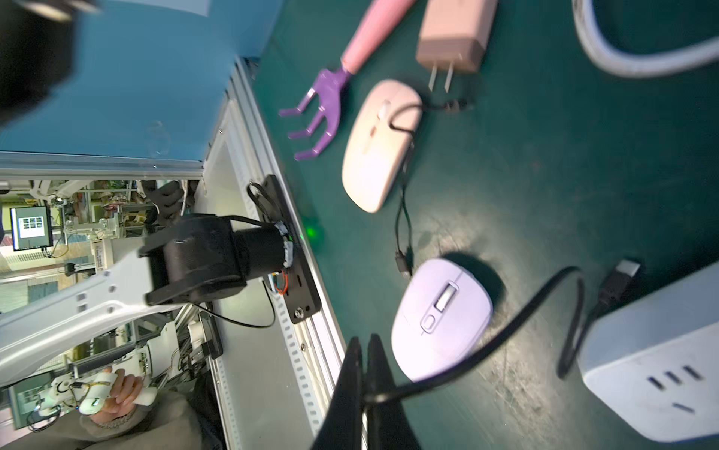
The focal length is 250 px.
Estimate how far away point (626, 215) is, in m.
0.137
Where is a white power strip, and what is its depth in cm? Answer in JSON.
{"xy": [648, 361], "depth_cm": 11.3}
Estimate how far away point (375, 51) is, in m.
0.244
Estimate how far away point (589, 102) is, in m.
0.144
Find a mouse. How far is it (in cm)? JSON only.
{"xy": [443, 316], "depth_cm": 18.2}
